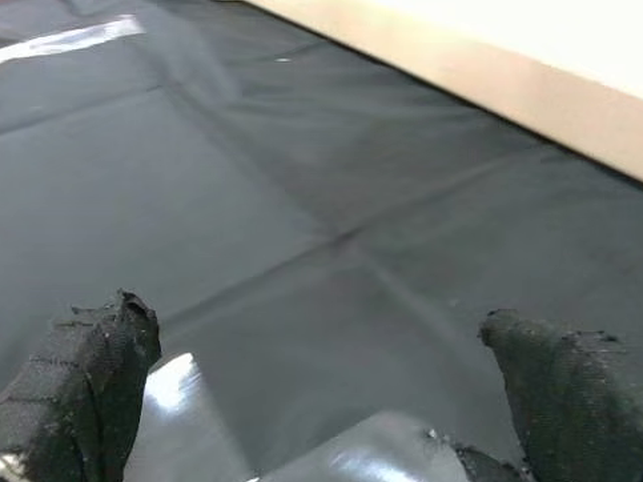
Which is closer to where the photo was taken from, the spot at pixel (392,294) or the spot at pixel (285,63)?
the spot at pixel (392,294)
ok so the spot at pixel (418,185) and the spot at pixel (92,345), which one is further away from the camera in this shot
the spot at pixel (418,185)
What depth would a depth sensor at the camera report for the spot at pixel (450,297)?
roughly 19.8cm
Please tell me the depth of the spot at pixel (541,286) as seen from the camera.
roughly 19.9cm
For this image, determine the depth of the spot at pixel (51,44).
roughly 40.1cm
